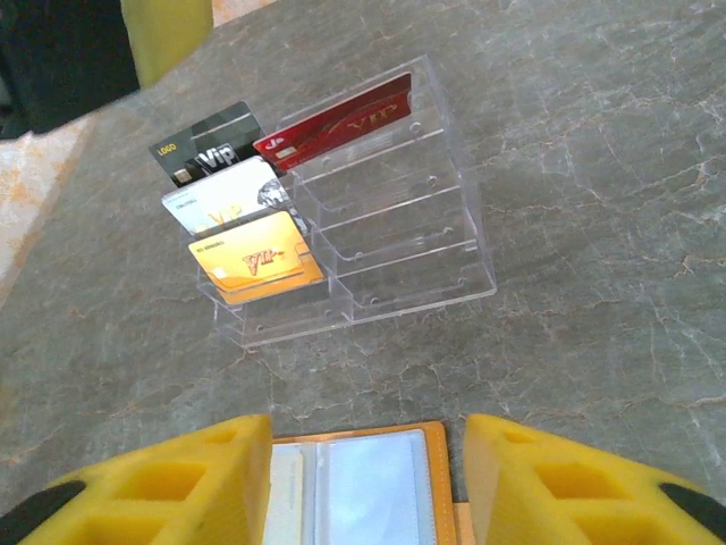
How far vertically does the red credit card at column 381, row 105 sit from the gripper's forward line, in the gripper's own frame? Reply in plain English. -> Shift 4.8 cm up to line up.
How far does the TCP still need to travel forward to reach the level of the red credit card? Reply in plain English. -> Looks like 18.2 cm.
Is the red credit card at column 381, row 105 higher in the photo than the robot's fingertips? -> Yes.
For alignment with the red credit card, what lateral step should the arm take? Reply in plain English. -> About 0.7 cm right.
